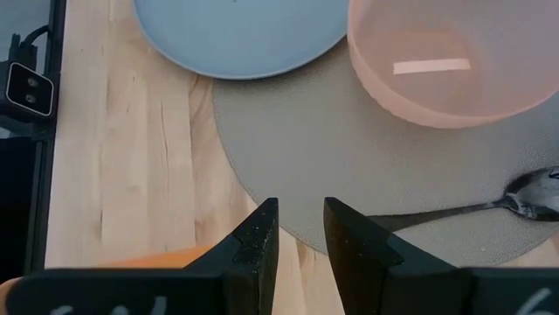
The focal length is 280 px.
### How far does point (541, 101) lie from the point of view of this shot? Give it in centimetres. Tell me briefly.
Point (541, 101) has a depth from the camera of 19.8 centimetres.

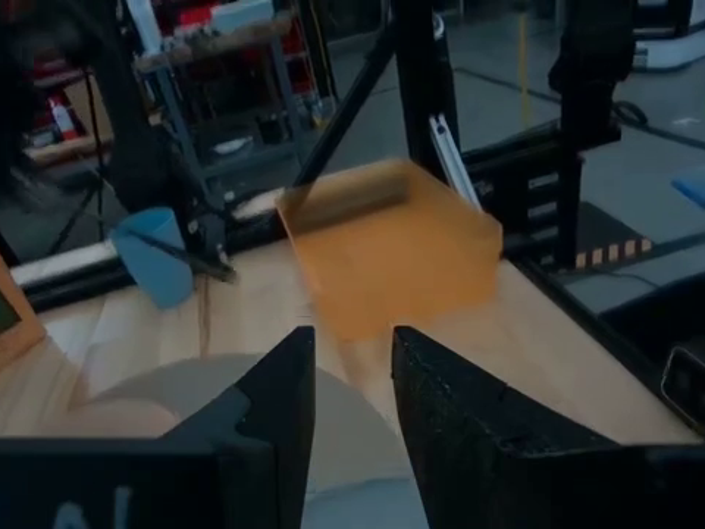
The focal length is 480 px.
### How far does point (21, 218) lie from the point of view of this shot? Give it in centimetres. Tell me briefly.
Point (21, 218) has a depth from the camera of 352.6 centimetres.

